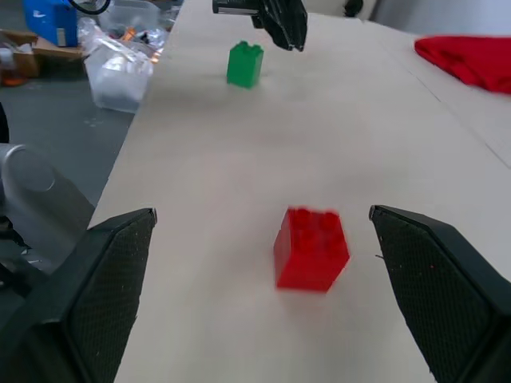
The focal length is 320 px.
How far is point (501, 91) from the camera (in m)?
0.53
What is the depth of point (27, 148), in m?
0.38
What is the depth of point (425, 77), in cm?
52.0
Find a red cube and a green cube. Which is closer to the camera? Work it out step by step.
Red cube: at (310, 248), depth ≈ 16.2 cm
Green cube: at (243, 64), depth ≈ 34.7 cm
Depths: 16.2 < 34.7
Closer: red cube
